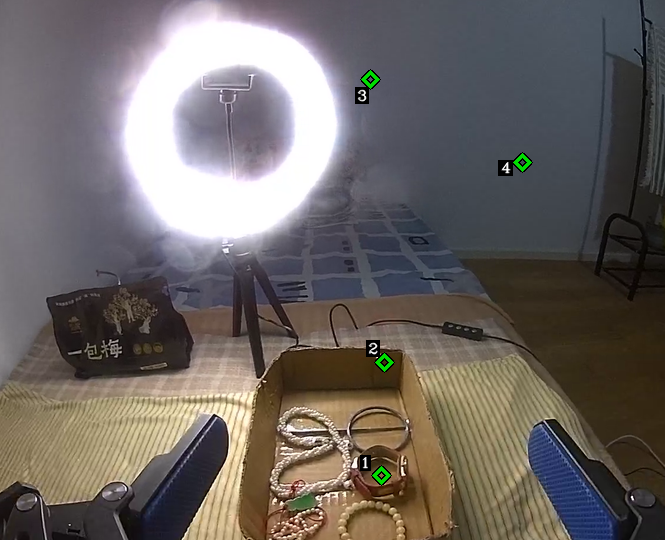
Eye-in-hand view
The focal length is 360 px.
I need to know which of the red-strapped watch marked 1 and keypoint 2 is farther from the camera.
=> Keypoint 2
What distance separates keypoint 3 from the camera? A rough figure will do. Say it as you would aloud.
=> One hundred fifty-six centimetres
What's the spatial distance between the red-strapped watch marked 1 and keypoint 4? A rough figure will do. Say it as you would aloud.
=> One hundred eighty-four centimetres
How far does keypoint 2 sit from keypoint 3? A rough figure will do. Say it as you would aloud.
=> One hundred fifty-one centimetres
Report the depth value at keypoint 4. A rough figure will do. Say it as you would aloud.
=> One hundred sixty-nine centimetres
